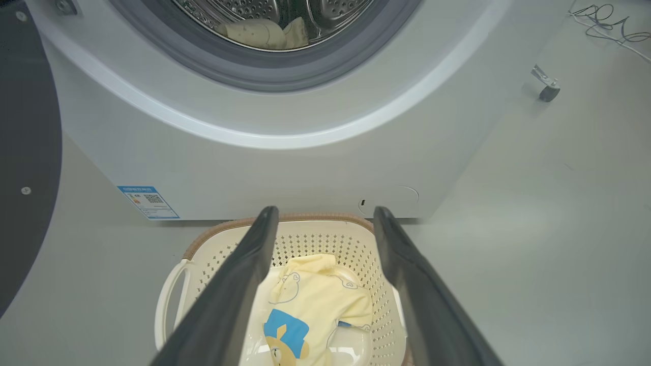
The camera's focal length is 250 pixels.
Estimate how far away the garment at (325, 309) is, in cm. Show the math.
Real span ≈ 15.7 cm
Edge pixels: (271, 309), (372, 309)
Apparent span = 372 - 271 = 101 px
Depth = focal length × real span / apparent span = 250 × 15.7 / 101 = 38.9 cm
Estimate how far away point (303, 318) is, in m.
0.365
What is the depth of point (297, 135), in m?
0.352
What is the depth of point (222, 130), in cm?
34.0
